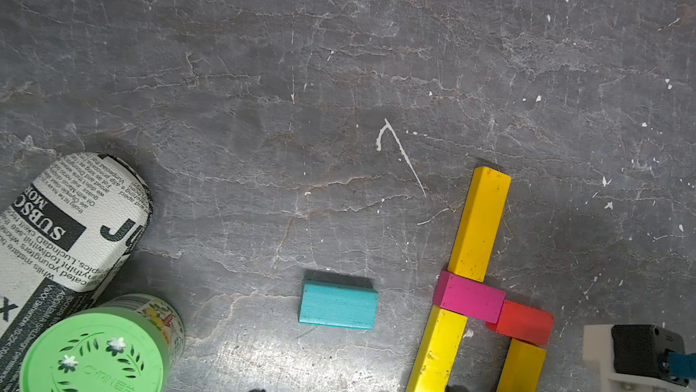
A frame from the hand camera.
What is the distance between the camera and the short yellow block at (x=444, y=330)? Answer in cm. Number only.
26.5

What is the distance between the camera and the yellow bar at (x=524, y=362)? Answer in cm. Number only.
28.6

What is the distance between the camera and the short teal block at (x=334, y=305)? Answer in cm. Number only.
23.9

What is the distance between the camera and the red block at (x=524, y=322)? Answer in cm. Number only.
28.4

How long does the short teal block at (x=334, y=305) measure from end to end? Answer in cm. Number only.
5.9

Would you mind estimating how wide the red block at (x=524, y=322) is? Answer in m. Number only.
0.029

